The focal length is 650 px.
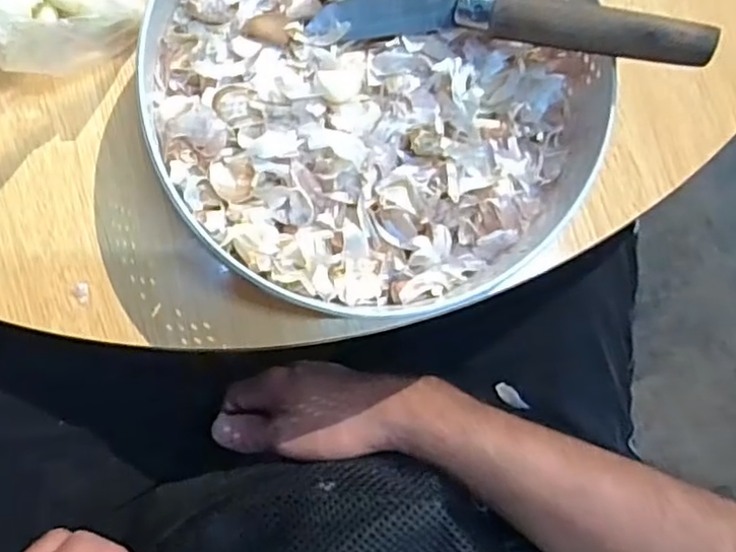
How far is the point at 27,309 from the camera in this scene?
0.34m

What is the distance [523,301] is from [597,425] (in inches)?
3.66

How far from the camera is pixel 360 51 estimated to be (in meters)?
0.35

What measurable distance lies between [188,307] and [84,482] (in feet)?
0.51

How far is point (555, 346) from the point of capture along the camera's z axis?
45.5cm

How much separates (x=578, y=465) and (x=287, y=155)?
0.714ft

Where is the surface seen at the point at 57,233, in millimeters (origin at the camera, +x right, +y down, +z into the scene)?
(-178, -24, 346)

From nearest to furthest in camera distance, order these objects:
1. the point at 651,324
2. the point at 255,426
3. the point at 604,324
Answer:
the point at 255,426, the point at 604,324, the point at 651,324

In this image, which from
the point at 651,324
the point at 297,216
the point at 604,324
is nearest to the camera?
the point at 297,216

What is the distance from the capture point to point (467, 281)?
0.35 m

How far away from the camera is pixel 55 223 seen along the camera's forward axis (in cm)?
34.6

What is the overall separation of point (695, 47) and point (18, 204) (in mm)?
349

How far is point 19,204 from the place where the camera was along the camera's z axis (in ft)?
1.12

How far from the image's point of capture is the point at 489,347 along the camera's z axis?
0.46 metres

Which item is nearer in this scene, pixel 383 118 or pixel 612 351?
pixel 383 118

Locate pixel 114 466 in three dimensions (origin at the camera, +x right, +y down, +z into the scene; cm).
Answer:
(-17.4, 12.9, 42.8)

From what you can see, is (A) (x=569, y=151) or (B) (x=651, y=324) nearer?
(A) (x=569, y=151)

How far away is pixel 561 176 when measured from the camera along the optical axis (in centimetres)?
35.7

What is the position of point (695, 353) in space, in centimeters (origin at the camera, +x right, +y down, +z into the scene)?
(44.0, 10.2, 100.0)

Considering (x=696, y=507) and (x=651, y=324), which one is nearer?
(x=696, y=507)

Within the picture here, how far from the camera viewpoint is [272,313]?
14.57 inches

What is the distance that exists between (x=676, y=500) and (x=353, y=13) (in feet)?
0.96

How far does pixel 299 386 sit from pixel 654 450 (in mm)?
703
